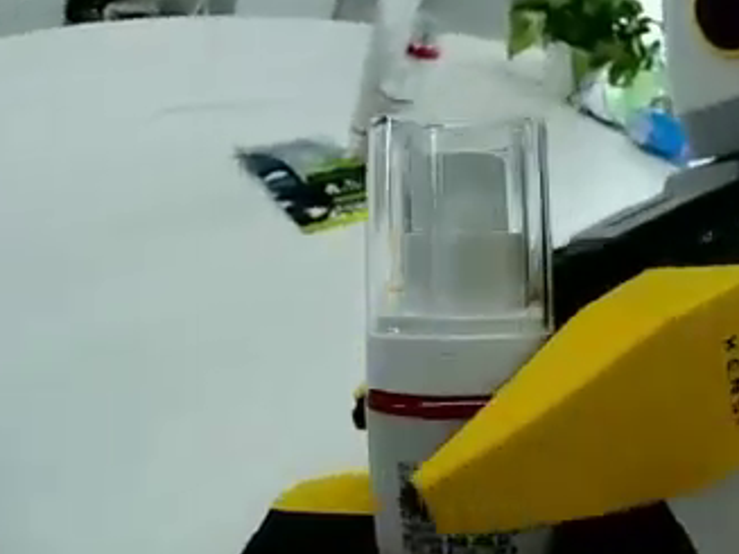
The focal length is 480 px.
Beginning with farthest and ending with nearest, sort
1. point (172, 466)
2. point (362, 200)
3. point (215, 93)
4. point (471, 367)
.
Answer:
point (215, 93)
point (362, 200)
point (172, 466)
point (471, 367)

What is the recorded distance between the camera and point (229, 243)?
354mm

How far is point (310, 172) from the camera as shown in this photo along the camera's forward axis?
448 mm

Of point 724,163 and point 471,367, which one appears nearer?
point 471,367

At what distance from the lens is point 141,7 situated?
1.92 meters

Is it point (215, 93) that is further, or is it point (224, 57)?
point (224, 57)

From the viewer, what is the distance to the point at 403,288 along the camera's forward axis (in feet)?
0.23

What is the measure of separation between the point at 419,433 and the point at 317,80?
72.0cm

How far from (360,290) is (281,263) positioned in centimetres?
6.2

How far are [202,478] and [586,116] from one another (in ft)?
3.23

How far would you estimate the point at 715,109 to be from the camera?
4.12 inches

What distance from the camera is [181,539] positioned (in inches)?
7.25

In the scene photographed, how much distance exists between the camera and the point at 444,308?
0.07m

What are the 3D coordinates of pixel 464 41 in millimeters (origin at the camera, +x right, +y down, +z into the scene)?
(272, -729, 1341)

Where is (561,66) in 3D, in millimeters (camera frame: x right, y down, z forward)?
(420, -477, 943)

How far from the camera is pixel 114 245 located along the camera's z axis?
1.068ft

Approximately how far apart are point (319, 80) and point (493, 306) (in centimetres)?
71.7

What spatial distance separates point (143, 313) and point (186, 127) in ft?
0.94

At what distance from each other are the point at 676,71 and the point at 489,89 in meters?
0.85

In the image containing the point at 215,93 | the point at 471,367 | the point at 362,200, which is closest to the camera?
the point at 471,367

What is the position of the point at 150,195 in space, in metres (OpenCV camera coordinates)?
(-0.193, -0.065, 0.382)

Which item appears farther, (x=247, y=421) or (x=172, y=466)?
(x=247, y=421)

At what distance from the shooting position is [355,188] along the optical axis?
1.442 ft
